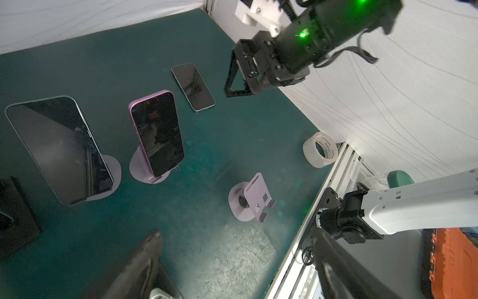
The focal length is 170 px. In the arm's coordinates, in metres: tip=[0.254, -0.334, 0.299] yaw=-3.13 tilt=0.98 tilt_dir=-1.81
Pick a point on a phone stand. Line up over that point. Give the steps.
Phone stand: pixel (249, 195)
Where the gripper would land: (185, 237)
Gap right in the picture ≈ 0.106 m
Gap up in the picture ≈ 0.066 m
Picture right, in the arm's axes = (cos(yaw), sin(yaw)) = (cos(-3.13), sin(-3.13)) = (-1.000, -0.012)
Picture up, in the arm's axes = (-sin(yaw), cos(yaw)) = (0.012, -1.000)
Move = gap right * picture right + gap up * picture up = 0.106 * (-1.000, -0.012) + 0.066 * (0.012, -1.000) = (-0.105, -0.067) m
New position = tip + move = (0.254, -0.334) + (-0.105, -0.067) = (0.149, -0.401) m
Distance to move = sqrt((-0.105)^2 + (-0.067)^2) = 0.125 m
Lined up to begin with (within 0.02 m)? 0.125 >= 0.02, so no
